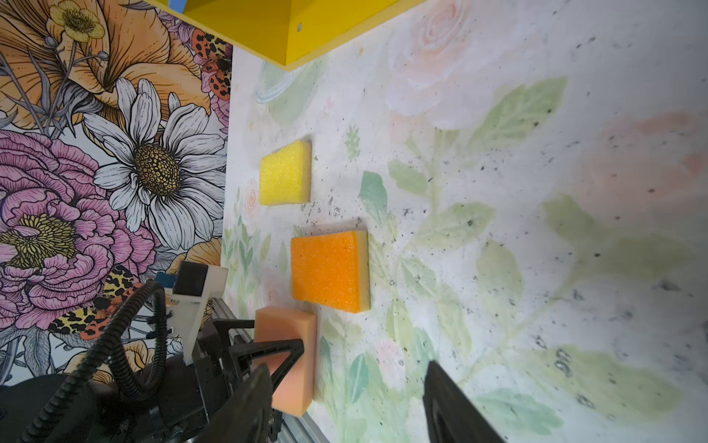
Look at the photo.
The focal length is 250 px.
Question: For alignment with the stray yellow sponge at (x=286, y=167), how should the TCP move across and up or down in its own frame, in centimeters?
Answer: left: 7.5 and up: 1.6

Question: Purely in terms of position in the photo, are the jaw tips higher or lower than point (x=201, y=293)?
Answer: lower

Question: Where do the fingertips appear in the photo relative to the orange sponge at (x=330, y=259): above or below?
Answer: below

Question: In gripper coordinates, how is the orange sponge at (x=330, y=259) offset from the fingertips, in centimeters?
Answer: left: 1.4, down: 4.4 and forward: 14.8

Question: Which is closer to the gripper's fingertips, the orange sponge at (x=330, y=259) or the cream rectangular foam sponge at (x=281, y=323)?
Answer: orange sponge

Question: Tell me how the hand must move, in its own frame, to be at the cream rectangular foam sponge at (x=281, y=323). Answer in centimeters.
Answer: left: 7.5, down: 13.4 and forward: 15.8

